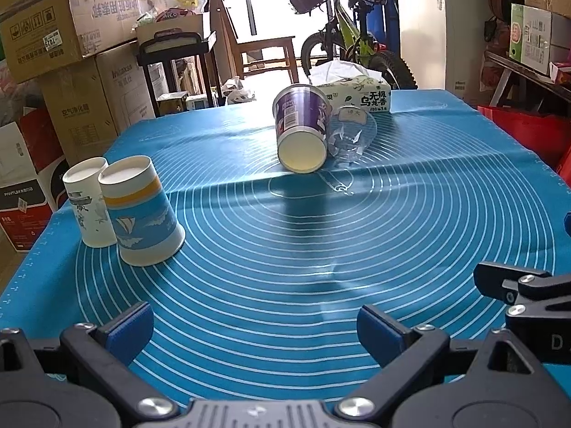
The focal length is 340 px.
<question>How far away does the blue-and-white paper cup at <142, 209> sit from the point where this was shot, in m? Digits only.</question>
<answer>0.268</answer>
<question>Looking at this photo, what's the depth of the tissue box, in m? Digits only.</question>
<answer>0.488</answer>
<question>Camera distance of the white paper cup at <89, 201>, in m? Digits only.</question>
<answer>0.295</answer>
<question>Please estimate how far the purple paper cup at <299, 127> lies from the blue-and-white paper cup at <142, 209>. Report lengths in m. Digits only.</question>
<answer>0.181</answer>
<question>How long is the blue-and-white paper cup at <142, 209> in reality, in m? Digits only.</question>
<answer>0.098</answer>
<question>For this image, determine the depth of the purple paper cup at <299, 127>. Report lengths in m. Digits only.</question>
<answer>0.345</answer>
